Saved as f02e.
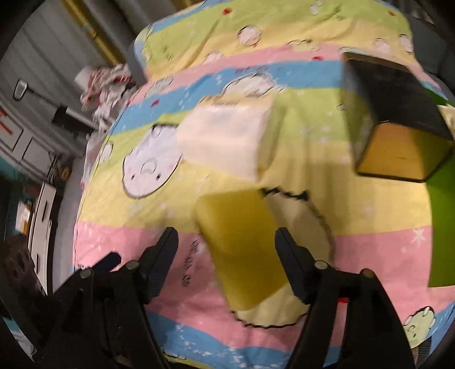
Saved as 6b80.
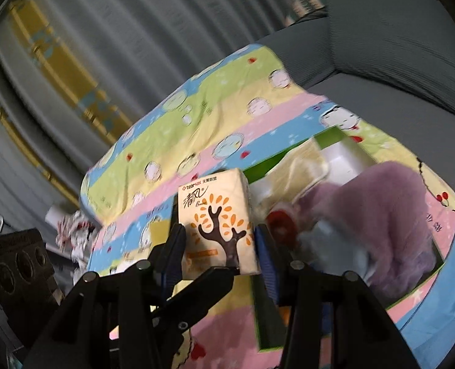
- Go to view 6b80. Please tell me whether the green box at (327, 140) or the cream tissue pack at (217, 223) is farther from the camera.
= green box
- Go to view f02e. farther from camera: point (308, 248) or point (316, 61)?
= point (316, 61)
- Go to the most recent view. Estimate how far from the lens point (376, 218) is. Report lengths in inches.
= 5.0
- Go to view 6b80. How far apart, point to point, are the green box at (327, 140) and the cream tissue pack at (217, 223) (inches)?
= 10.5
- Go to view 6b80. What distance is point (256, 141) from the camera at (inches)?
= 18.8
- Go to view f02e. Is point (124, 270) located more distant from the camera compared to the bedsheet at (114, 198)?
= no
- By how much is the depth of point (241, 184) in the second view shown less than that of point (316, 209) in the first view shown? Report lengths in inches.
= 1.7
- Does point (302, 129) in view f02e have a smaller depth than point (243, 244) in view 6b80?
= no
